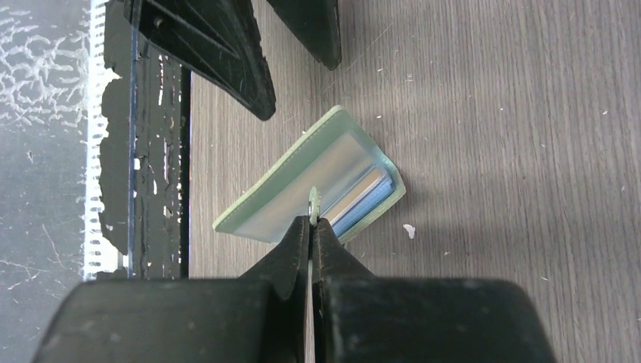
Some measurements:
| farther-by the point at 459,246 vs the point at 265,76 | 4 cm |
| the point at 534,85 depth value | 20 cm |
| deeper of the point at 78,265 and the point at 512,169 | the point at 78,265 |
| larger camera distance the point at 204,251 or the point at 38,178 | the point at 38,178 |
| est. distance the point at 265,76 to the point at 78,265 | 31 cm |
